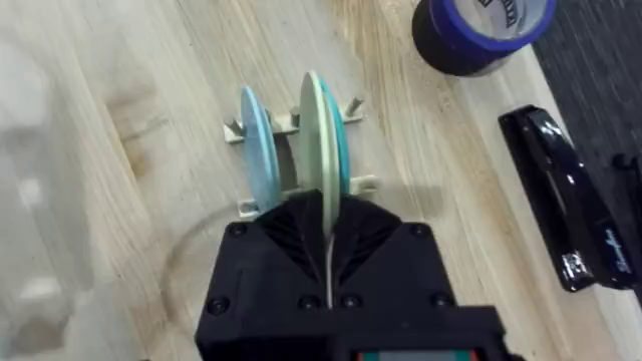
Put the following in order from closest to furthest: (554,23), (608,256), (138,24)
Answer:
(608,256)
(138,24)
(554,23)

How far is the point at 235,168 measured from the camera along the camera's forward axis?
33.9cm

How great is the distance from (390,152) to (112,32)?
11.03 inches

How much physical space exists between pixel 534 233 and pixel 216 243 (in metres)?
0.31

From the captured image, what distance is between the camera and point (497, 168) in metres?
0.36

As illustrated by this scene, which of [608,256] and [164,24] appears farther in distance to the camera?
[164,24]

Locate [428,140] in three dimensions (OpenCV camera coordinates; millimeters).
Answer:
(101, -33, 358)

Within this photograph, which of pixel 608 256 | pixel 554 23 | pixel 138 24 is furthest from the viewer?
pixel 554 23

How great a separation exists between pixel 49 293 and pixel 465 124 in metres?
0.41

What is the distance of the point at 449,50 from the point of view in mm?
320

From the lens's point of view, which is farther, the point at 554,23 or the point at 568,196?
the point at 554,23

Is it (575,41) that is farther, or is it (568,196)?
(575,41)

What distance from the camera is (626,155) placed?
1.29 m

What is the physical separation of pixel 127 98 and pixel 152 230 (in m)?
0.12

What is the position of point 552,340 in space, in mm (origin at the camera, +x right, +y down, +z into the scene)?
(222, 162, 359)

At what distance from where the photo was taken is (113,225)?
0.33m

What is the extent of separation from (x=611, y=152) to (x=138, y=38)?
5.080 feet

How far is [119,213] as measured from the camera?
12.87 inches

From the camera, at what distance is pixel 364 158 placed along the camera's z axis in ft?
1.15

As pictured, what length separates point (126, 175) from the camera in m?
0.33

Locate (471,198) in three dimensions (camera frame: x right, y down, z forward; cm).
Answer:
(14.3, 2.3, 35.9)

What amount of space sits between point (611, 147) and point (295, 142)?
4.716ft

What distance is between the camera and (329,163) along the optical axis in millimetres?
177
